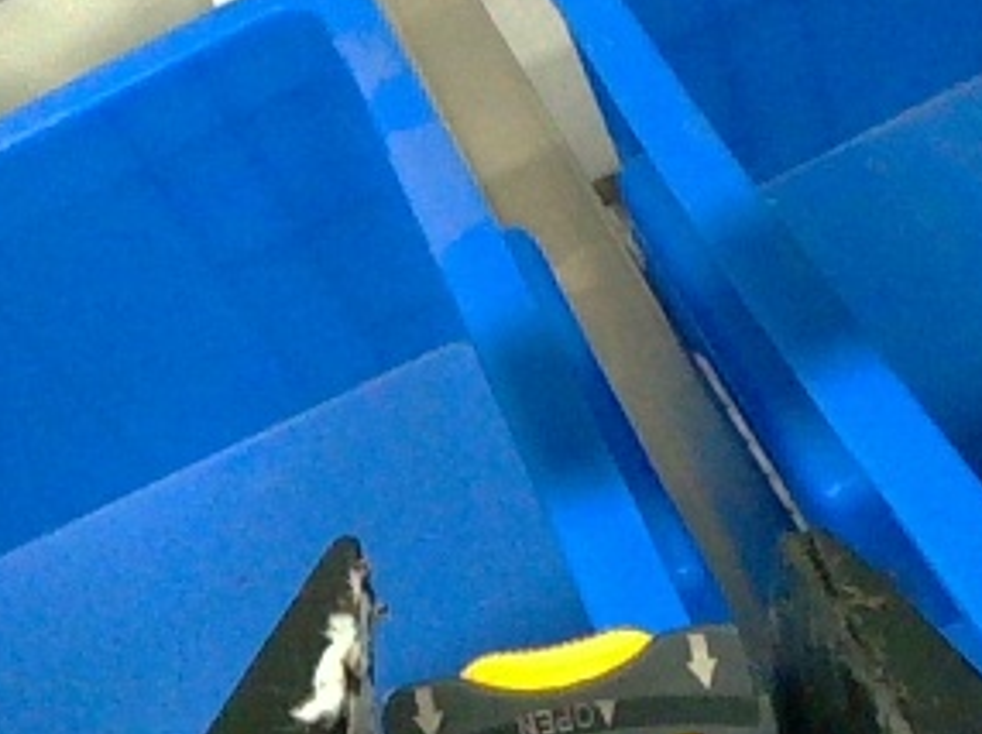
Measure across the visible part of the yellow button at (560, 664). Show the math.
Actual span ~ 1.2 cm
Edge pixels: (469, 682), (648, 647)
Span in pixels = sqrt((648 - 469)**2 + (682 - 647)**2) = 182 px
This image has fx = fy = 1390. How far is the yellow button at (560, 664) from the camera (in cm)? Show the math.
Distance = focal length * actual span / span in pixels = 1390 * 1.2 / 182 = 9.2 cm
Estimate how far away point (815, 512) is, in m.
0.256
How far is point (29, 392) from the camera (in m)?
0.439
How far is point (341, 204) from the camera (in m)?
0.423
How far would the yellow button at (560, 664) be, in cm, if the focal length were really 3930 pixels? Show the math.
Distance = focal length * actual span / span in pixels = 3930 * 1.2 / 182 = 25.9 cm
